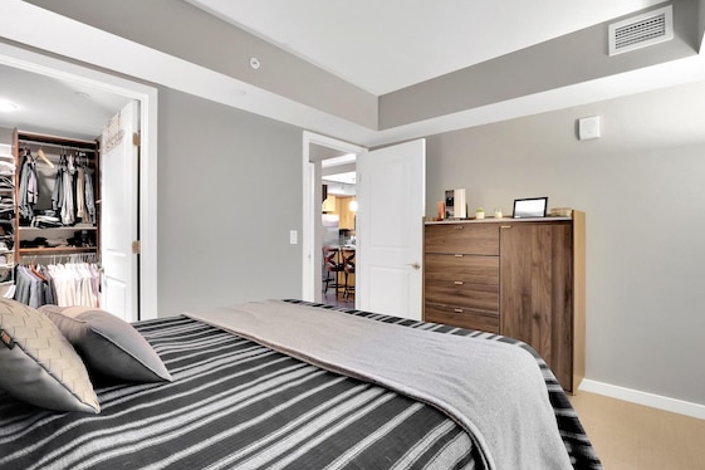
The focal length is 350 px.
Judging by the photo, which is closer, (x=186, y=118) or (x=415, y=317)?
(x=186, y=118)

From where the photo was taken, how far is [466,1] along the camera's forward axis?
214 centimetres

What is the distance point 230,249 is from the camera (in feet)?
9.39

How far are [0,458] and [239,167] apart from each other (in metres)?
2.53

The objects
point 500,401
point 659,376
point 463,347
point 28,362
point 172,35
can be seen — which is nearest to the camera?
point 28,362

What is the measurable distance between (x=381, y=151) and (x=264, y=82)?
61.0 inches

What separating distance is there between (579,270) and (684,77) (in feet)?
4.61

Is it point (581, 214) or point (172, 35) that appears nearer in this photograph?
point (172, 35)

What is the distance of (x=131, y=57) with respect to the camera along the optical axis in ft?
6.83

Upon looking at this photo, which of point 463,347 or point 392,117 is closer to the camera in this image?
point 463,347

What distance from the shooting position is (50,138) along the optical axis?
3.82 m

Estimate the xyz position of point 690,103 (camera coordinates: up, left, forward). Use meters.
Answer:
(0.88, -2.27, 2.43)

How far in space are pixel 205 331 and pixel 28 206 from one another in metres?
3.66

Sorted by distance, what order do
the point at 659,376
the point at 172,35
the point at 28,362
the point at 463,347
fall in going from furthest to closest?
the point at 659,376 > the point at 172,35 > the point at 463,347 > the point at 28,362

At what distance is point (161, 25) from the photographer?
2027 millimetres

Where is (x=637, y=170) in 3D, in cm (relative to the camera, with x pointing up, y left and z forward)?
(47, -206, 260)

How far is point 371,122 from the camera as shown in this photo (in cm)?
349

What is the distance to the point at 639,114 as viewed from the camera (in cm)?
260

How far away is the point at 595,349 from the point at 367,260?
2.14 meters

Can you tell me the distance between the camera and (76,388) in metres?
0.78

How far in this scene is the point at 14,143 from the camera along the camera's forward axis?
11.6ft

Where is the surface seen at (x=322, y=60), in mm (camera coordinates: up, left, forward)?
(1379, 241, 2813)

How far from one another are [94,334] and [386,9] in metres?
2.28
